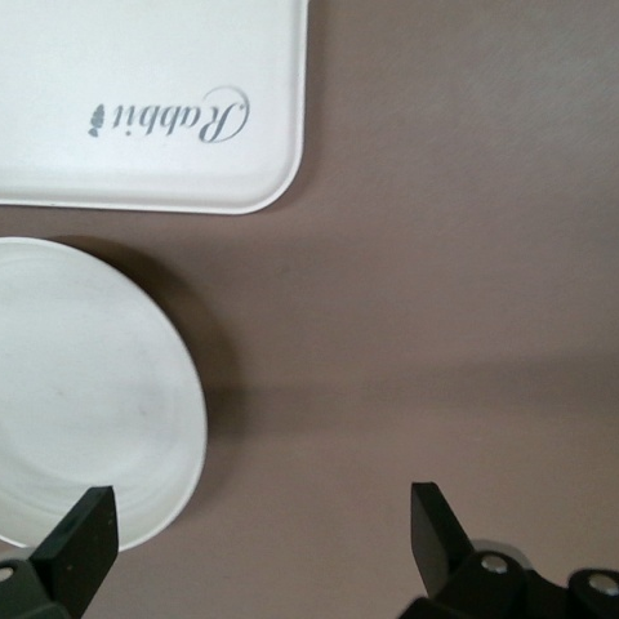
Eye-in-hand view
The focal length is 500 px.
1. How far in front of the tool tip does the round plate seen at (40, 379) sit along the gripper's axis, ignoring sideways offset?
14 centimetres along the approach axis.
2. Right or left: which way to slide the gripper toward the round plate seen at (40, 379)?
Looks like left.
